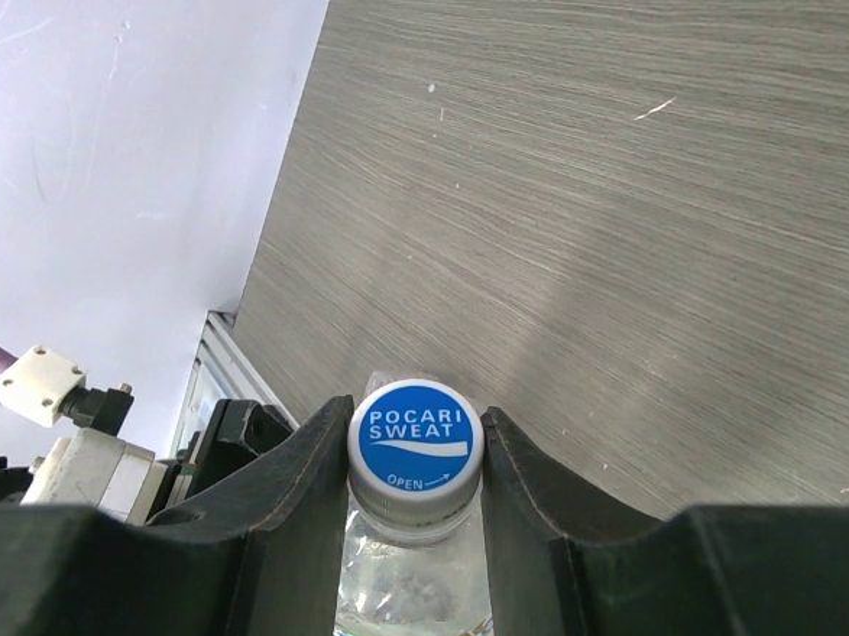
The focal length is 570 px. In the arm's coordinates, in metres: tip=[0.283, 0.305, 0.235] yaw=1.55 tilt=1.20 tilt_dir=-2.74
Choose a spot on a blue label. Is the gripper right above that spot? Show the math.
Blue label: pixel (415, 430)
Spot straight below the gripper: (720, 423)
Error right in the image ≈ 0.019 m, after correcting for the viewing angle (in raw pixels, the point is left of the landing spot)
Error up in the image ≈ -0.005 m
Image right, in the arm's axes = (cos(yaw), sin(yaw)) = (cos(1.55), sin(1.55)) = (0.021, 1.000)
Image up, in the arm's axes = (-sin(yaw), cos(yaw)) = (-1.000, 0.021)
Move = error right × image right + error up × image up = 0.019 × (0.021, 1.000) + (-0.005) × (-1.000, 0.021) = (0.005, 0.019) m
Goal = tip + move = (0.283, 0.305) + (0.005, 0.019) = (0.288, 0.324) m
Length of the move = √(0.005² + 0.019²) = 0.01965 m
Lined up (within 0.02 m)? 0.01965 < 0.02, so yes
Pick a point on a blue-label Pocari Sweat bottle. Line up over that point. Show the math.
Blue-label Pocari Sweat bottle: pixel (412, 596)
Spot straight below the gripper: (720, 423)
Error right in the image ≈ -0.008 m
Error up in the image ≈ -0.049 m
Image right, in the arm's axes = (cos(yaw), sin(yaw)) = (cos(1.55), sin(1.55)) = (0.021, 1.000)
Image up, in the arm's axes = (-sin(yaw), cos(yaw)) = (-1.000, 0.021)
Move = error right × image right + error up × image up = -0.008 × (0.021, 1.000) + (-0.049) × (-1.000, 0.021) = (0.049, -0.009) m
Goal = tip + move = (0.283, 0.305) + (0.049, -0.009) = (0.332, 0.296) m
Length of the move = √(0.049² + (-0.009)²) = 0.050 m
Lined up to begin with (within 0.02 m)? 0.050 ≥ 0.02, so no
